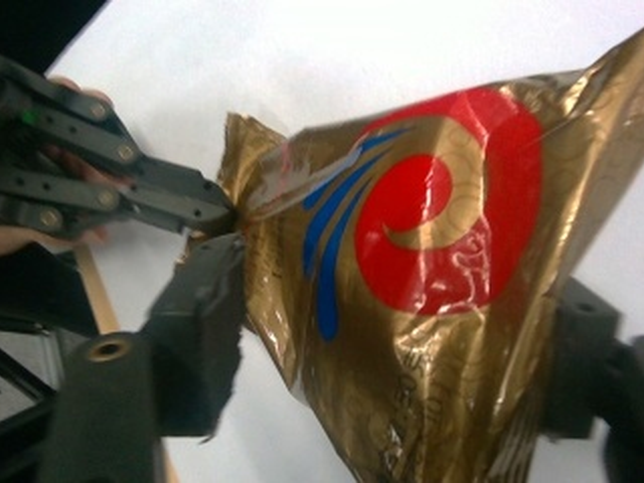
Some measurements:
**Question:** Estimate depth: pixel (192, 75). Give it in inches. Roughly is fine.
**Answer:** 10 inches

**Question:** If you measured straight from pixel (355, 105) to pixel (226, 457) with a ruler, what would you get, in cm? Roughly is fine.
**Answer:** 16 centimeters

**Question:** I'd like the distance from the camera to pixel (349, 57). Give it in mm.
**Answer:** 205 millimeters

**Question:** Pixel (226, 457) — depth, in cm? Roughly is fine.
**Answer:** 18 centimeters

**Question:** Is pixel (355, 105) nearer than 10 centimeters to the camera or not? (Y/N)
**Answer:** N

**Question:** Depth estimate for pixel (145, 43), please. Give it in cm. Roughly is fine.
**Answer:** 30 centimeters

